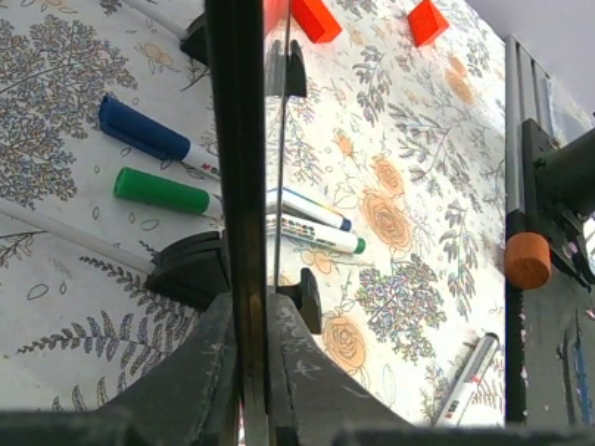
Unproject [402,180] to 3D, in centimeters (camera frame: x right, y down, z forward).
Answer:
(6.8, -2.8, 42.2)

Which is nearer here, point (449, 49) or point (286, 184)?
point (286, 184)

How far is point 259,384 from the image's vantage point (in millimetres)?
112

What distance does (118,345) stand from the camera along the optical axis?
216 mm

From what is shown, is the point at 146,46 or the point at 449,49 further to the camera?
the point at 449,49

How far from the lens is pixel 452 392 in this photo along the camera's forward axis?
0.329 meters

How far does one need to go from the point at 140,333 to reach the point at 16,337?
0.045m

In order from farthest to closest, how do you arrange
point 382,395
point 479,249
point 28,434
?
point 479,249, point 382,395, point 28,434

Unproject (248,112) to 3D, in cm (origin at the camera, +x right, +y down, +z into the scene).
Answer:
(-0.6, -1.2, 7.2)

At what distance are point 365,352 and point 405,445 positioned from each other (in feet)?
0.909

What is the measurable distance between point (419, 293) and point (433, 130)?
7.13 inches

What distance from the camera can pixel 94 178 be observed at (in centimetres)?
24.7

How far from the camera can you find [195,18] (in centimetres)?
35.4

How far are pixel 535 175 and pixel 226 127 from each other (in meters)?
0.543

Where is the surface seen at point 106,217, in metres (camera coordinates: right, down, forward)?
(-0.074, -0.002, 0.241)

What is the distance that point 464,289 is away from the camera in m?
0.402

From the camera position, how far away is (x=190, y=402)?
0.268 ft

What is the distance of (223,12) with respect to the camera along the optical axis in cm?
6.3

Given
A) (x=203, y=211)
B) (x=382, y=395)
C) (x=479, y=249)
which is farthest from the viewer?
(x=479, y=249)

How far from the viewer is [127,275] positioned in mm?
234

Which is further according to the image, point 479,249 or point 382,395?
point 479,249

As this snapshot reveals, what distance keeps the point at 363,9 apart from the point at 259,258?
1.587ft

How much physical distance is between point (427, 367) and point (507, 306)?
0.407ft
